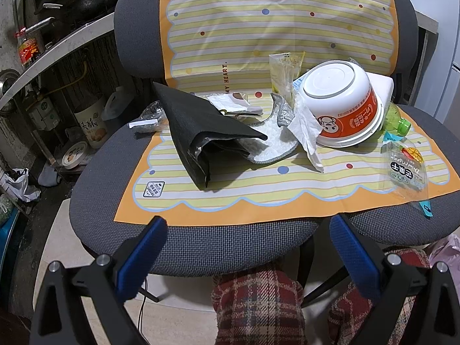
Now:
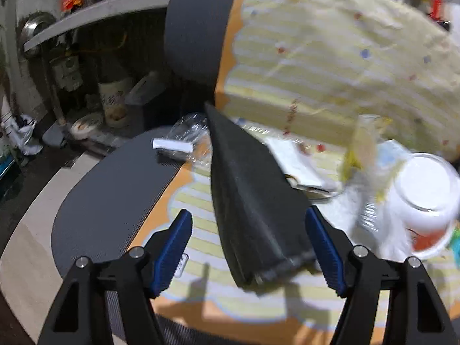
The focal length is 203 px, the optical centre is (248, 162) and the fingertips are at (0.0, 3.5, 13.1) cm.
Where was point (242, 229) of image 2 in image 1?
[178, 132]
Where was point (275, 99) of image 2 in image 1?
[210, 69]
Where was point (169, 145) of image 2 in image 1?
[141, 123]
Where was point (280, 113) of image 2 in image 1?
[217, 78]
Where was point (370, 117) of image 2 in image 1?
[281, 54]
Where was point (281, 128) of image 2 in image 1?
[222, 89]
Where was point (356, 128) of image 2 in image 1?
[270, 66]
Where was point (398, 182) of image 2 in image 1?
[303, 86]
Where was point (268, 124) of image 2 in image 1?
[212, 90]
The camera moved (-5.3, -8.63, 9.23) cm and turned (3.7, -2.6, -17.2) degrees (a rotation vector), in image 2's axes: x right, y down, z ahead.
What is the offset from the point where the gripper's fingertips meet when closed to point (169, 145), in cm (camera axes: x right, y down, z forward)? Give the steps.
Same point in image 1: (141, 123)
Lens distortion: too large to triangulate
Depth by eye ≈ 27.9 cm
Right of the camera ≈ -11.5 cm
Down from the camera ≈ -2.5 cm
From the fingertips = (right, down, depth) − fingertips = (-11.5, -2.5, 27.9) − (0.0, 3.5, 13.1) = (-11.5, -6.0, 14.8) cm
Between the fingers? no
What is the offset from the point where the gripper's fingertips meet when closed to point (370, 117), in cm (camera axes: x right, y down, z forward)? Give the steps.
Same point in image 1: (281, 54)
Lens distortion: too large to triangulate
Depth by eye ≈ 26.5 cm
Right of the camera ≈ 18.7 cm
Down from the camera ≈ -6.9 cm
From the fingertips = (right, down, depth) − fingertips = (18.7, -6.9, 26.5) − (0.0, 3.5, 13.1) = (18.7, -10.4, 13.4) cm
Between the fingers? no
